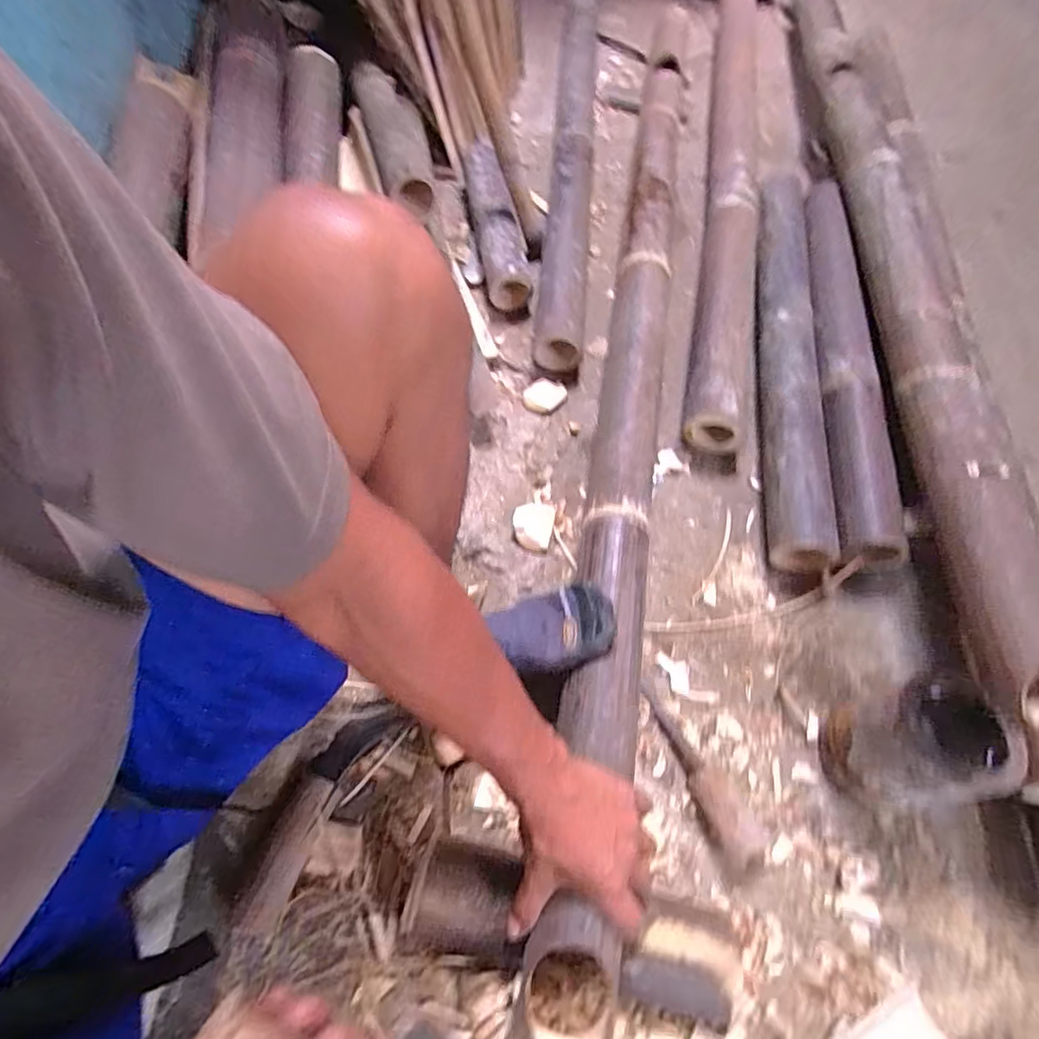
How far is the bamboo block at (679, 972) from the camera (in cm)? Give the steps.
Endpoints: (621, 961), (734, 1000)
Real size ≈ 10.1 cm
Size in pixels = √((734 - 621)² + (1000 - 961)²) = 120 px
Focal length ≈ 570 px
Distance = focal length · real size / size in pixels = 570 · 10.1 / 120 = 48.0 cm
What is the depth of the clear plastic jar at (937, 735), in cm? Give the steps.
Endpoints: (824, 769), (1022, 735)
Real size ≈ 18.7 cm
Size in pixels = √((1022 - 824)² + (769 - 735)²) = 201 px
Distance = focal length · real size / size in pixels = 570 · 18.7 / 201 = 53.0 cm
